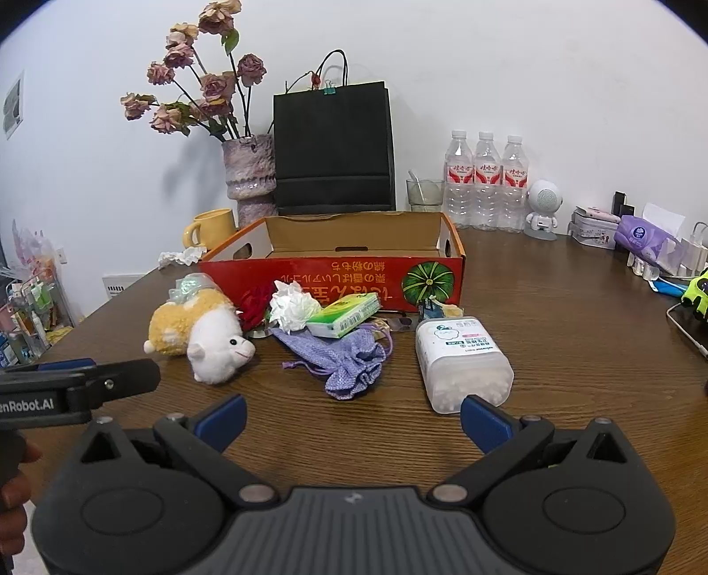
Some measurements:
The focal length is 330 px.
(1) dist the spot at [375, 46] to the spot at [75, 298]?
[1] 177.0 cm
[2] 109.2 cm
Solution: [1]
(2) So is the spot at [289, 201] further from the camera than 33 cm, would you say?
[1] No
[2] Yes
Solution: [2]
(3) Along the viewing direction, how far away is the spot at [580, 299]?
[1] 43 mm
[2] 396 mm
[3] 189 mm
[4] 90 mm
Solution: [2]
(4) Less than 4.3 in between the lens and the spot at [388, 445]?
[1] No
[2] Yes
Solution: [1]
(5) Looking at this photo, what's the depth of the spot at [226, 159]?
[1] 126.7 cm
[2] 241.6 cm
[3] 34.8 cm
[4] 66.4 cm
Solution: [4]
